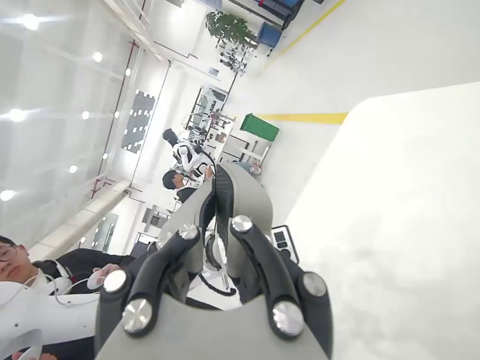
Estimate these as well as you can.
What depth direction, closer to the camera or farther from it, takes the green bin located at column 253, row 125 to the leafy green tree?
A: closer
B: farther
-> B
When the green bin located at column 253, row 125 is moved to the leafy green tree, is the motion up or down in the image?
A: down
B: up
-> B
